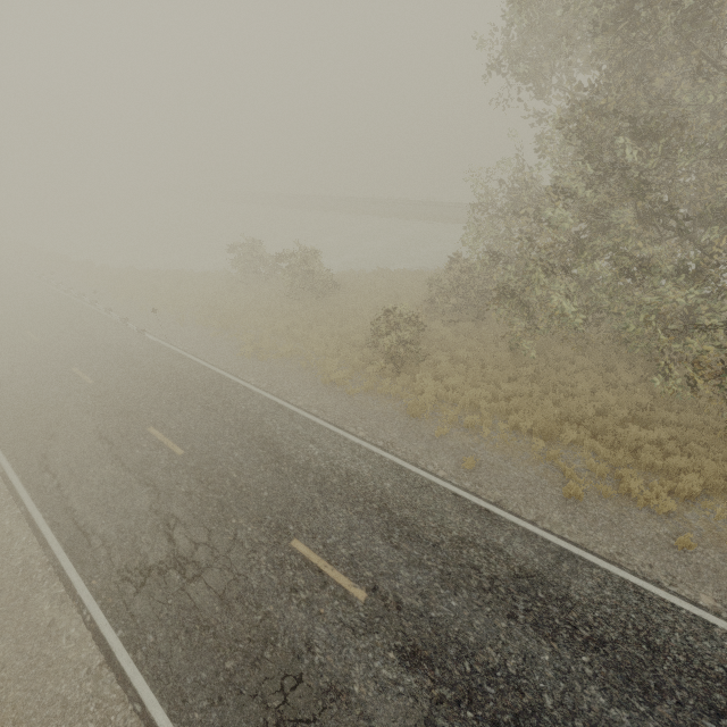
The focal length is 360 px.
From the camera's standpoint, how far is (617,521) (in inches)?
353

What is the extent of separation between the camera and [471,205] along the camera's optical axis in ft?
53.8

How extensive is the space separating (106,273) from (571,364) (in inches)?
1275

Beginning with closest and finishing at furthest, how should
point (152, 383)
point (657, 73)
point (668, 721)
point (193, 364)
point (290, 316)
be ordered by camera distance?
point (668, 721) < point (657, 73) < point (152, 383) < point (193, 364) < point (290, 316)

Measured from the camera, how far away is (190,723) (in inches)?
252

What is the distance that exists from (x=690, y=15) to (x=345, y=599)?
14.5m

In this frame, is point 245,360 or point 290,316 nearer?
point 245,360

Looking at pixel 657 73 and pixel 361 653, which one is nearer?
pixel 361 653

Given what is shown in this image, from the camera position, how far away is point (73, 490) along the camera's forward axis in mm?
10938

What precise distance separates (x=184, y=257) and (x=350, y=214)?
19.2 metres

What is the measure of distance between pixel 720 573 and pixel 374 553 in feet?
24.5

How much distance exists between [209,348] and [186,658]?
13.3 m

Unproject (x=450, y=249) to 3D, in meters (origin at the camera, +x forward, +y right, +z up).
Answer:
(28.94, 6.92, 9.09)

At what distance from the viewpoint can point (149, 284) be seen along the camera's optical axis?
26469 mm

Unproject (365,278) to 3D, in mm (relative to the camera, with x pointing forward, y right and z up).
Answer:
(24047, 113, 5598)

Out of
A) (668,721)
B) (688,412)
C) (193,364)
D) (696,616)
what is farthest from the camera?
(193,364)

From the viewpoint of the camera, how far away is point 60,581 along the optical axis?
8828mm

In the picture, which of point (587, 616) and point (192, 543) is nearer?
point (587, 616)

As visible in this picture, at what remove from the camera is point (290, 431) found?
1229 centimetres

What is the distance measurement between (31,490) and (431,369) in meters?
13.8
